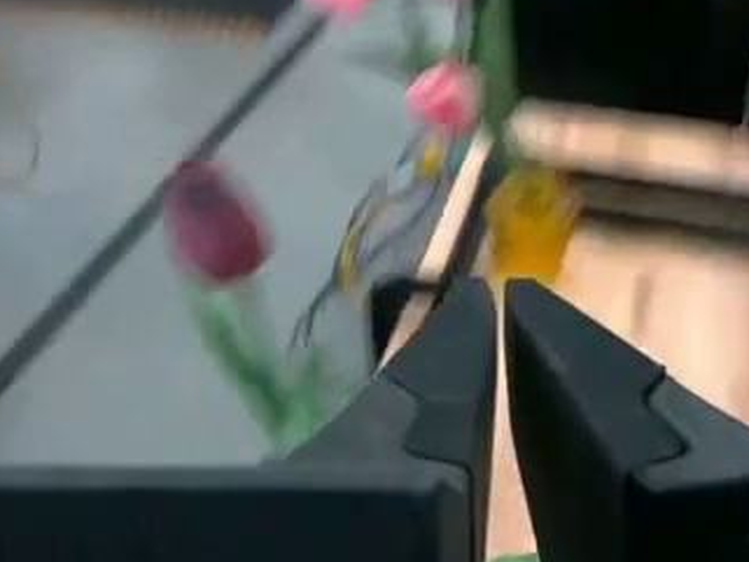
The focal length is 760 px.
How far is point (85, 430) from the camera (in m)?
1.535
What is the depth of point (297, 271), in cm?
188.2
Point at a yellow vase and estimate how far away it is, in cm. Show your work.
Location: (530, 225)
Edges: (486, 210), (571, 237)
Span in pixels = sqrt((571 - 486)^2 + (237 - 210)^2) = 89 px
Real span: about 7.3 cm
Distance from the camera = focal length * real span / span in pixels = 760 * 7.3 / 89 = 62.3 cm
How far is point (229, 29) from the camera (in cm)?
292.0
